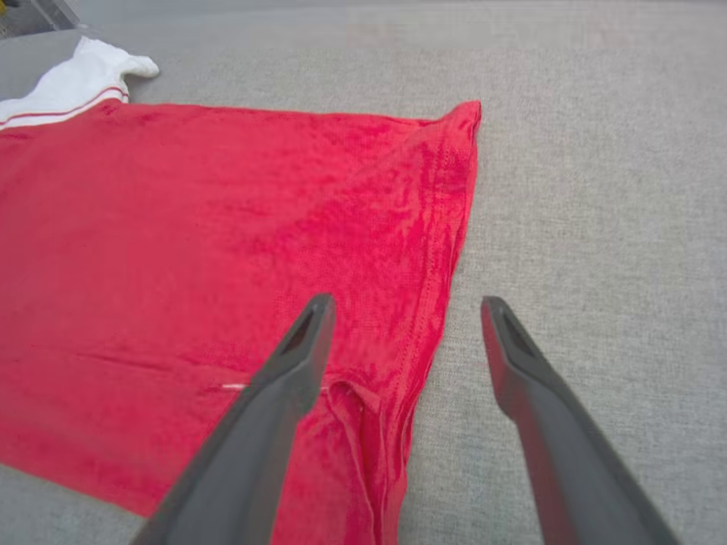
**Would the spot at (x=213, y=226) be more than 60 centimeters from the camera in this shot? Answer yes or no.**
no

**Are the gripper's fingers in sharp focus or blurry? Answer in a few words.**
Blurry, out of focus

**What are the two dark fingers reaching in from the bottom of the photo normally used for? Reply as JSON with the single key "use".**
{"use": "gripping and picking up objects"}

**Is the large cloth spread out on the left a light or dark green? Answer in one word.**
Red

